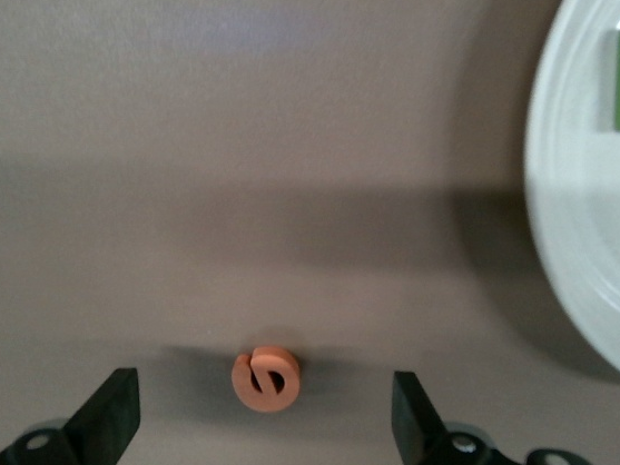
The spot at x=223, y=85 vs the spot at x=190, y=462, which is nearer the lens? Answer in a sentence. The spot at x=223, y=85 is closest.
